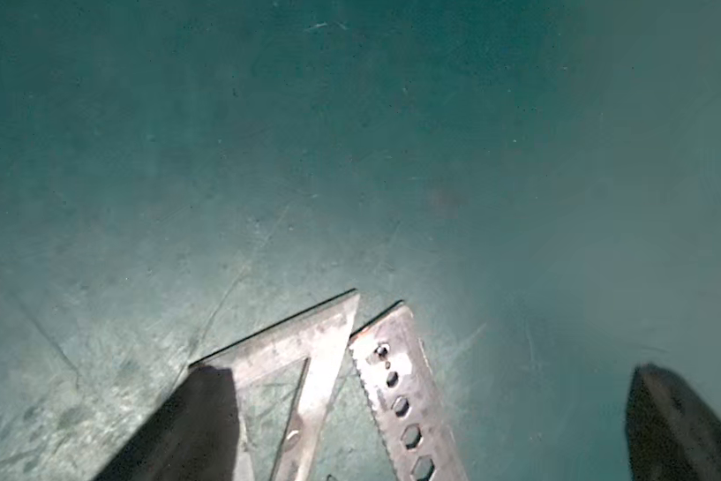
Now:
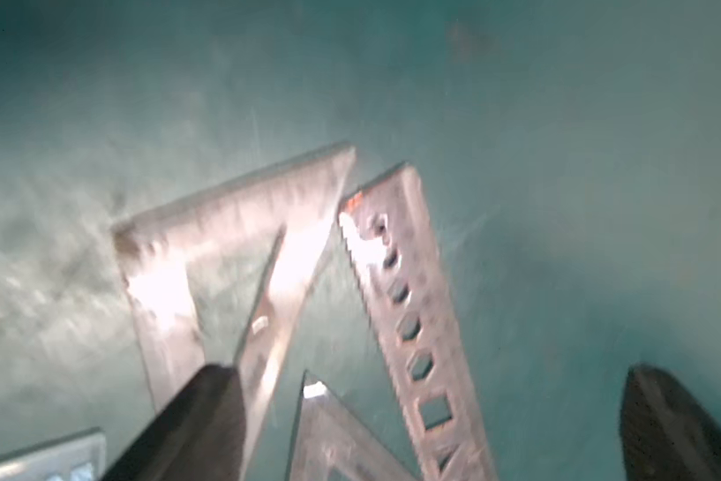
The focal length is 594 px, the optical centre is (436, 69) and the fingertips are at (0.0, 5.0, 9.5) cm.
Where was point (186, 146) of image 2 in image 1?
[239, 301]
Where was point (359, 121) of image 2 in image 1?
[364, 272]
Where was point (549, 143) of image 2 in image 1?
[522, 274]
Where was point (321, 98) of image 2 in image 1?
[334, 258]
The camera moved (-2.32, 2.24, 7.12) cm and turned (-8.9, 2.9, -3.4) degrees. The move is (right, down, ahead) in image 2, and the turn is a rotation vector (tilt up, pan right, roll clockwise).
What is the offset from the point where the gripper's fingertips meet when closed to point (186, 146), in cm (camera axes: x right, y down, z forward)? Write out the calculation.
Match in image 1: (239, 301)
Lens distortion: small, but non-square pixels can throw off triangulation
Depth ≈ 15.8 cm
Right of the camera ≈ -6.6 cm
Down from the camera ≈ 1.9 cm
Offset = (right, down, depth) - fingertips = (-6.6, 1.9, 15.8) - (0.0, 5.0, 9.5) = (-6.6, -3.1, 6.3) cm
If I closed now, would that point be between the fingertips? no
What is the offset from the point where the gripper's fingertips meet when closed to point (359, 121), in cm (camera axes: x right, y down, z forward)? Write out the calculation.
Match in image 1: (364, 272)
Lens distortion: small, but non-square pixels can throw off triangulation
Depth ≈ 18.7 cm
Right of the camera = (x - centre x) * depth / focal length = (359 - 436) * 18.7 / 594 = -2.4 cm
Down from the camera = (y - centre y) * depth / focal length = (121 - 69) * 18.7 / 594 = 1.6 cm
Offset = (right, down, depth) - fingertips = (-2.4, 1.6, 18.7) - (0.0, 5.0, 9.5) = (-2.4, -3.4, 9.2) cm
If I closed now, would that point be between the fingertips? no
